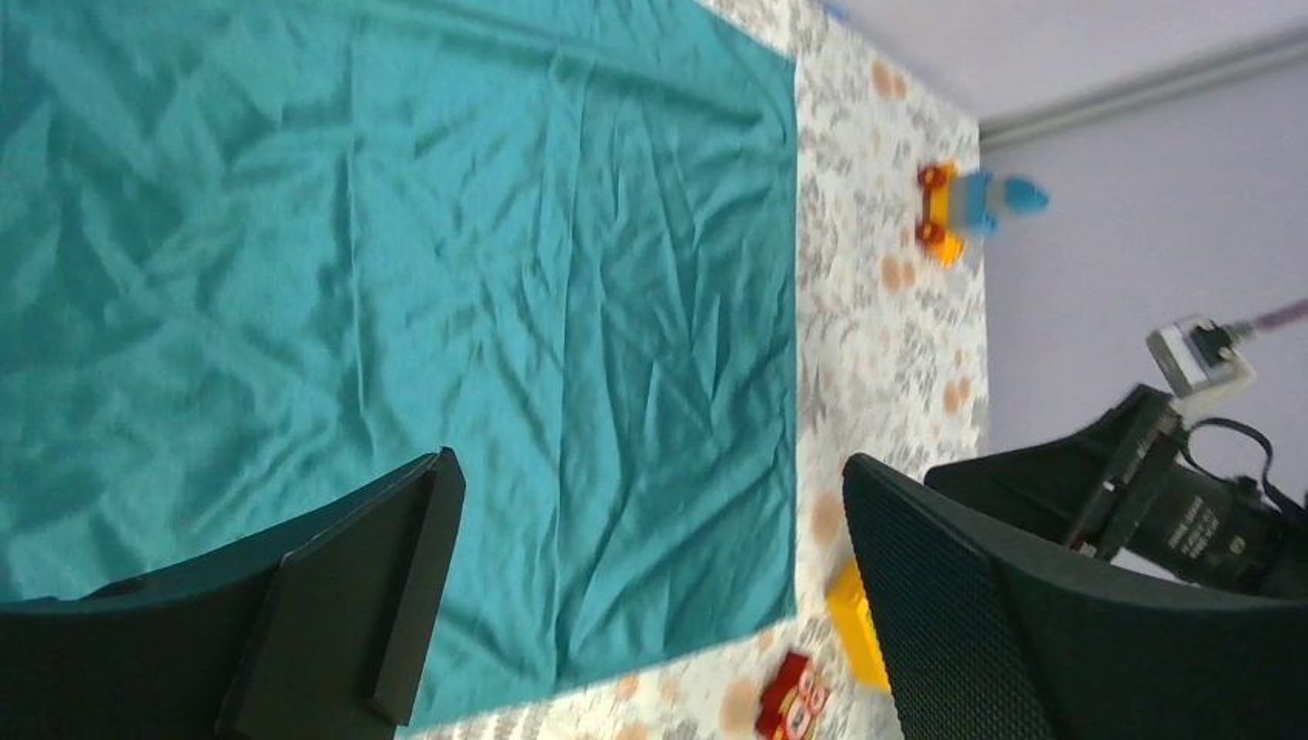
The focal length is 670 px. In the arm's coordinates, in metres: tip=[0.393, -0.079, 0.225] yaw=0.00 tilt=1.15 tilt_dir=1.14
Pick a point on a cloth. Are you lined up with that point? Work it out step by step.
Cloth: pixel (397, 224)
Where the gripper would land if lowered vertically: (335, 453)
Offset right in the picture ≈ 0.022 m
Offset up in the picture ≈ 0.114 m
Picture right, in the arm's axes = (cos(yaw), sin(yaw)) = (cos(0.00), sin(0.00)) = (1.000, 0.000)
Picture up, in the arm's axes = (-sin(yaw), cos(yaw)) = (0.000, 1.000)
Move = offset right × picture right + offset up × picture up = 0.022 × (1.000, 0.000) + 0.114 × (0.000, 1.000) = (0.022, 0.114) m
Target = tip + move = (0.393, -0.079) + (0.022, 0.114) = (0.415, 0.035) m
Length of the move = √(0.022² + 0.114²) = 0.116 m
Lined up (within 0.02 m)? 0.116 ≥ 0.02, so no
